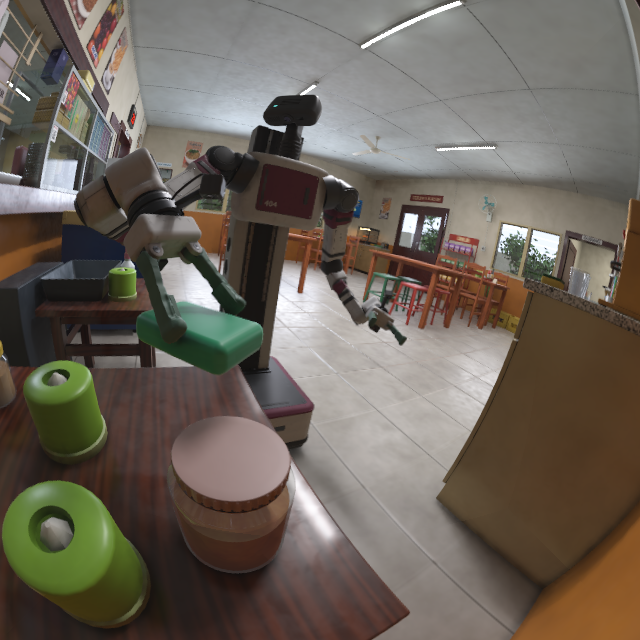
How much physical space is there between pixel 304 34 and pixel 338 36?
1.108ft

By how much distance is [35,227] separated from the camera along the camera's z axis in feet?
3.511

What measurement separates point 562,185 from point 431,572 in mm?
5699

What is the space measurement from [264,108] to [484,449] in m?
5.207

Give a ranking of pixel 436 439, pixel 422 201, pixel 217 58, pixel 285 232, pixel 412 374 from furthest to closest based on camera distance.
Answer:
1. pixel 422 201
2. pixel 217 58
3. pixel 412 374
4. pixel 436 439
5. pixel 285 232

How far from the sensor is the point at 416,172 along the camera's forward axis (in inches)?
231.62

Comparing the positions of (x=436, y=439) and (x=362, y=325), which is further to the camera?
(x=362, y=325)

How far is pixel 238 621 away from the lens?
0.483ft

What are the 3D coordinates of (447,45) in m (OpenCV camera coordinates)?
(1.140, -2.455, 1.420)

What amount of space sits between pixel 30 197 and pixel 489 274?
5.338 m

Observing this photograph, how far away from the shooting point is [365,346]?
7.545 feet

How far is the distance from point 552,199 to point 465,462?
5.483 meters

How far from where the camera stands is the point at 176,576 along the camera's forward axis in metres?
0.176

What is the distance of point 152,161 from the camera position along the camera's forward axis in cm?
25.2

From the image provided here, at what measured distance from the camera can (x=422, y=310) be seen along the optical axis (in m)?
3.296

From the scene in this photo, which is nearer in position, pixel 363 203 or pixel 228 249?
pixel 228 249

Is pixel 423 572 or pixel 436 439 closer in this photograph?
pixel 423 572

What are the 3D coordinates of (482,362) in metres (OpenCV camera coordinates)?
(1.627, 0.425, 2.438)

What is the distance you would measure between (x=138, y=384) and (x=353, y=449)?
90.8cm

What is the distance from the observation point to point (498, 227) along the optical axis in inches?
183.19

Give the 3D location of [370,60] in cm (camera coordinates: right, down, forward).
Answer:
(53.7, -276.1, 201.1)

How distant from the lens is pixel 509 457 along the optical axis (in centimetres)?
64.1

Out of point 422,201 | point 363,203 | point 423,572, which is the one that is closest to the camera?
point 423,572
